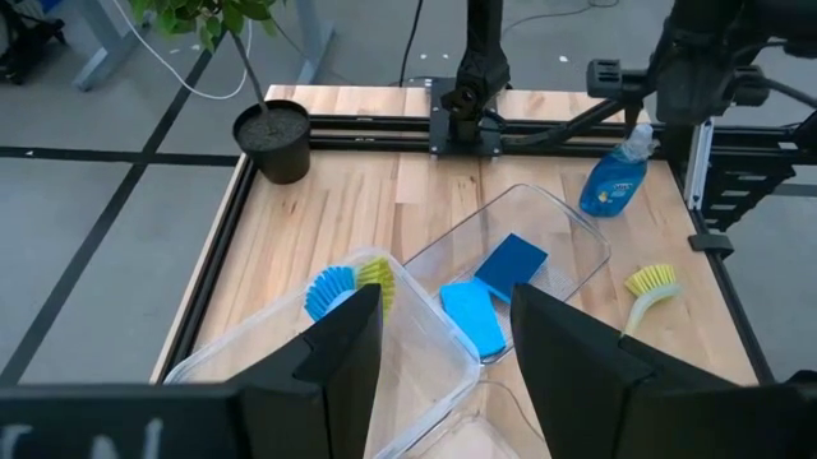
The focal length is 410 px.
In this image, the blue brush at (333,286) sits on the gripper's left.
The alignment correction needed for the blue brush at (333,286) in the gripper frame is 8.8cm left and 13.3cm down.
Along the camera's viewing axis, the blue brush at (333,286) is 40.9cm out.
